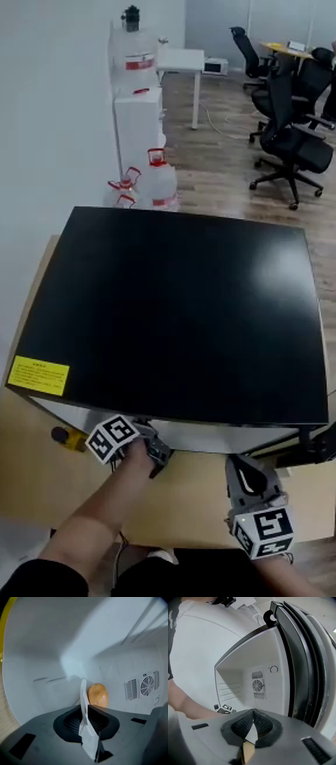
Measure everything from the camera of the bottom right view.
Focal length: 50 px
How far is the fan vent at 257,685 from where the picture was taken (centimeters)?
34.1 centimetres.

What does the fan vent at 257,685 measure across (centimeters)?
7.5 centimetres.

